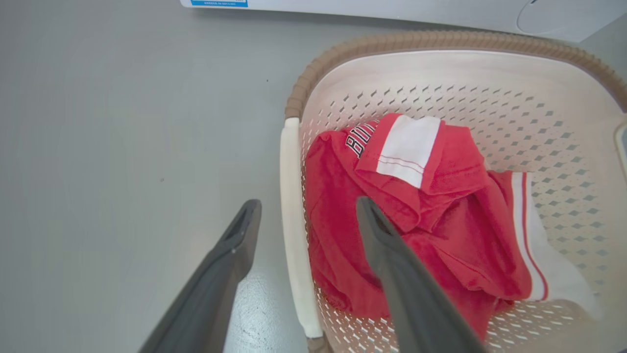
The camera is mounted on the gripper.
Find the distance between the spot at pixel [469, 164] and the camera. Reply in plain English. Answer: Maybe 186mm.
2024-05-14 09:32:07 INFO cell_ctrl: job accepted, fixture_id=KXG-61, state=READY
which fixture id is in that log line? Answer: It's KXG-61.
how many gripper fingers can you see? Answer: There are two gripper fingers.
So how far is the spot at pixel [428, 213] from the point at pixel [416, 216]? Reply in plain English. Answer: It comes to 15mm.
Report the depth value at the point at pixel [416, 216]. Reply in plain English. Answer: 172mm or so.
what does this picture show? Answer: A wrist camera view of a light-coloured laundry-style basket with red and white cloth inside, with two gripper fingers in front.
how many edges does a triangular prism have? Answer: A triangular prism has nine edges.
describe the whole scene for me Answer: A cream perforated basket with a tan wrapped rim sits on a plain grey surface, holding red and white fabric with some lettering on it. Two dark gripper fingers reach in from the bottom of the view. Part of a white object with a blue label shows along the top edge.
